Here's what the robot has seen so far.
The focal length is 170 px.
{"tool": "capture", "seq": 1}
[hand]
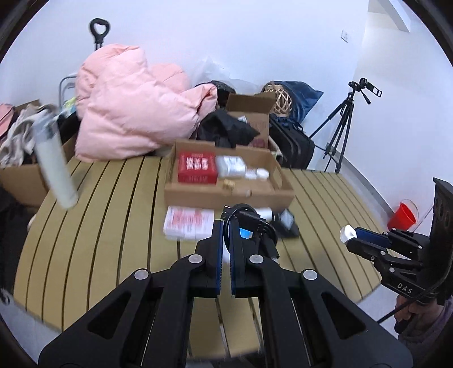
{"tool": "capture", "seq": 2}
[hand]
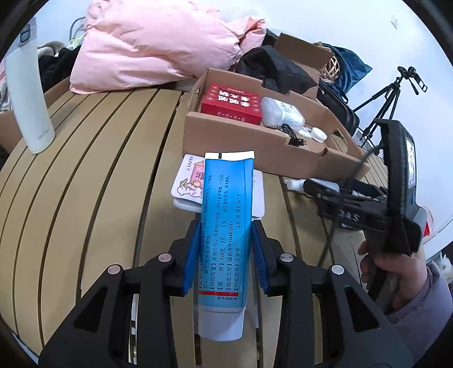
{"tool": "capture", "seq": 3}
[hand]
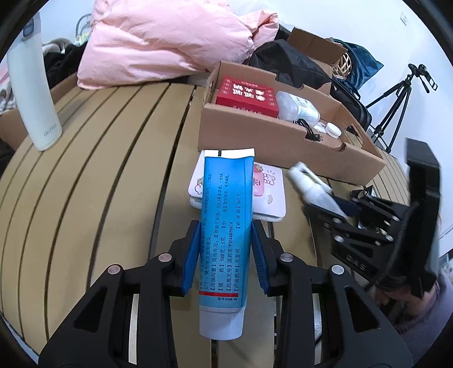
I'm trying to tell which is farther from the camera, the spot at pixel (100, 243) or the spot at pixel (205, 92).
The spot at pixel (205, 92)
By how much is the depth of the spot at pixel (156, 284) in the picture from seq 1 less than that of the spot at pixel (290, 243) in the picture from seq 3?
10.3 cm
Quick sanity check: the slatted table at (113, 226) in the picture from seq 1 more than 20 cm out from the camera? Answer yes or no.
Yes
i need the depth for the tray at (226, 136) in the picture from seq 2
19.2 cm
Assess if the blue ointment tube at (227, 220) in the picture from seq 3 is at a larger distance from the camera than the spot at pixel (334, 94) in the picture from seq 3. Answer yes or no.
No
